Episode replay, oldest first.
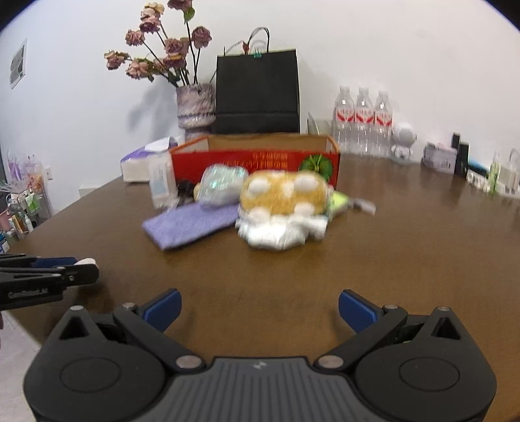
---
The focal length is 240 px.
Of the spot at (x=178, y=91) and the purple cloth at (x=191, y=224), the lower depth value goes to the purple cloth at (x=191, y=224).
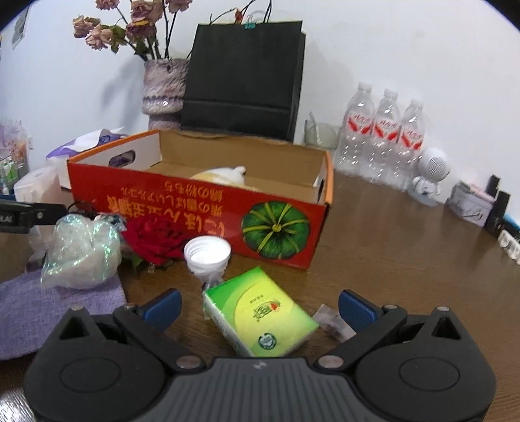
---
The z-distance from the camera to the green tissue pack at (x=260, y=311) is 15.2 cm.
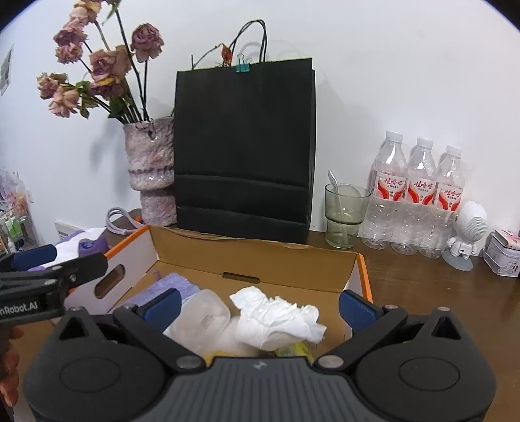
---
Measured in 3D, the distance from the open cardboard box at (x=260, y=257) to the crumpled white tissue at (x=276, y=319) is 15.3 cm.
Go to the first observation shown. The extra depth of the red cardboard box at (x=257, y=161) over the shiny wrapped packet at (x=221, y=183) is 9.1 cm.
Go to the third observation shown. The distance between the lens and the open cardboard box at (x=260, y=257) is 33.7 cm.
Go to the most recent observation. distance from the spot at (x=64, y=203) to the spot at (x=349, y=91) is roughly 117.0 cm
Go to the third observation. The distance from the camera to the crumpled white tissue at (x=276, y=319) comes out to 19.0 cm.
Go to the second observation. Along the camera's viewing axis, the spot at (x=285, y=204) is 19.3 cm out.
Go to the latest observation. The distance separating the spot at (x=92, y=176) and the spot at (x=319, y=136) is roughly 75.7 cm.
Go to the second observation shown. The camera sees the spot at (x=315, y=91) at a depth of 49.7 cm.
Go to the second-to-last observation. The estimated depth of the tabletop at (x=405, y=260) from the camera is 26.3 cm.
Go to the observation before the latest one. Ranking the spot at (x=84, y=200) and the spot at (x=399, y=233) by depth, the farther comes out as the spot at (x=399, y=233).
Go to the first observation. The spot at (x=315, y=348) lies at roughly 15.6 cm from the camera.
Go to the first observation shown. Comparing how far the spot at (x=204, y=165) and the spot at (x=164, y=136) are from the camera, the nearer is the spot at (x=204, y=165).
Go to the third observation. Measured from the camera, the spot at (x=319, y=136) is 43.3 cm away.
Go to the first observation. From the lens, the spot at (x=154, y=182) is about 35.1 cm away.
